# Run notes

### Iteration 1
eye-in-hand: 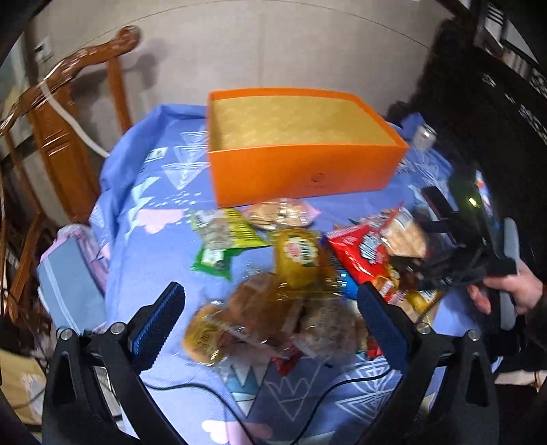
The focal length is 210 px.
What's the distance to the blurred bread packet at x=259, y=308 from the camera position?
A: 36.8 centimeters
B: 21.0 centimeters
B: 21.0 centimeters
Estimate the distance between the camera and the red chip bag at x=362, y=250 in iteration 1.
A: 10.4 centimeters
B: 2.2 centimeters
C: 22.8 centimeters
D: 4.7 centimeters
C: 22.8 centimeters

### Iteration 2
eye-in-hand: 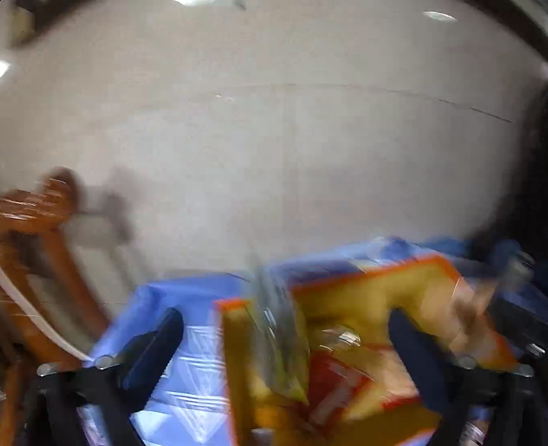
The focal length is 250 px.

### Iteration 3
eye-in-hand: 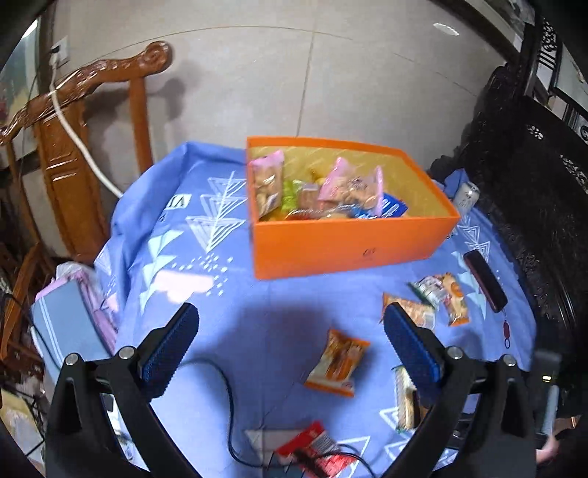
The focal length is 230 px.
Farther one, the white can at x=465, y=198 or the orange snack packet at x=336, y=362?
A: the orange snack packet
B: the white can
B: the white can
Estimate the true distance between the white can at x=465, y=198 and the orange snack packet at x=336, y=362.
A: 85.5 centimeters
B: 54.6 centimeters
B: 54.6 centimeters
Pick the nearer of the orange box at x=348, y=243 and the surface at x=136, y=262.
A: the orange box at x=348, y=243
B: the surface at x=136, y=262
A: the orange box at x=348, y=243

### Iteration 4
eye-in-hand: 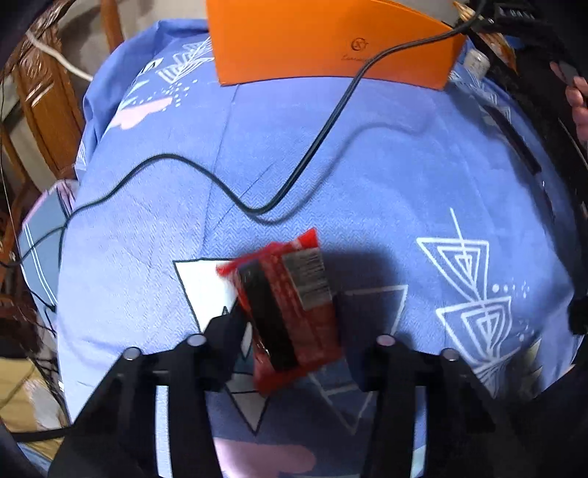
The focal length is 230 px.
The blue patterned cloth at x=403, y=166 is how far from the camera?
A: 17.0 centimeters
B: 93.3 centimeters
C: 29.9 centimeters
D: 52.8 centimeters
A: 17.0 centimeters
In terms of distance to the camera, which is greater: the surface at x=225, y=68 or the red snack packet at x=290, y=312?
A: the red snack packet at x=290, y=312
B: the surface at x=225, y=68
B: the surface at x=225, y=68
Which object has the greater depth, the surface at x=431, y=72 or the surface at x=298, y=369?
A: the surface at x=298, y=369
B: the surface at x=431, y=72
B: the surface at x=431, y=72
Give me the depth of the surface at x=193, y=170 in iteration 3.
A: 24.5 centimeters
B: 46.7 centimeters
B: 46.7 centimeters
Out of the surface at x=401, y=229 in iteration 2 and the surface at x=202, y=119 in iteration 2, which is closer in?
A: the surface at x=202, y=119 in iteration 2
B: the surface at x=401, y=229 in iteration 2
A: the surface at x=202, y=119 in iteration 2
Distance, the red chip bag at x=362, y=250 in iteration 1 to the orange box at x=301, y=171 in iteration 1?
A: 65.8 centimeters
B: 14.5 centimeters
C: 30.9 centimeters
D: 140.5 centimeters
B: 14.5 centimeters
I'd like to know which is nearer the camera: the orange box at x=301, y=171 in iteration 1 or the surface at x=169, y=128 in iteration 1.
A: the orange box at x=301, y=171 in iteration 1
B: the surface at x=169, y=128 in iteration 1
A: the orange box at x=301, y=171 in iteration 1
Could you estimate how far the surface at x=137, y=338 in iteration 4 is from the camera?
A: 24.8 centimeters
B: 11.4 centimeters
B: 11.4 centimeters
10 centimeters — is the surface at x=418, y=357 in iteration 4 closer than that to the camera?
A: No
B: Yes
B: Yes
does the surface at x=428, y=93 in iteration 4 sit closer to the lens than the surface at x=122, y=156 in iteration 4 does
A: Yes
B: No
B: No
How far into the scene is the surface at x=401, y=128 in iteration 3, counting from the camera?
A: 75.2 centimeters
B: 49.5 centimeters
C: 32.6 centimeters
B: 49.5 centimeters
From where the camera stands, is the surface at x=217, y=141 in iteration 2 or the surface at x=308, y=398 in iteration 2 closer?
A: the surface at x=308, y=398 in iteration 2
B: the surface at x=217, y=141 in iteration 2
A: the surface at x=308, y=398 in iteration 2
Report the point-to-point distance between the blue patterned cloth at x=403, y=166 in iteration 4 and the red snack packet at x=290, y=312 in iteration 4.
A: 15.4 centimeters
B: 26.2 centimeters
A: 15.4 centimeters
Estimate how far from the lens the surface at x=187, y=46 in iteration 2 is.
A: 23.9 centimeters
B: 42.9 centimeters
A: 23.9 centimeters
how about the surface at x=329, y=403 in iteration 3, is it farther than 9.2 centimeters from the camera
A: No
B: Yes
B: Yes
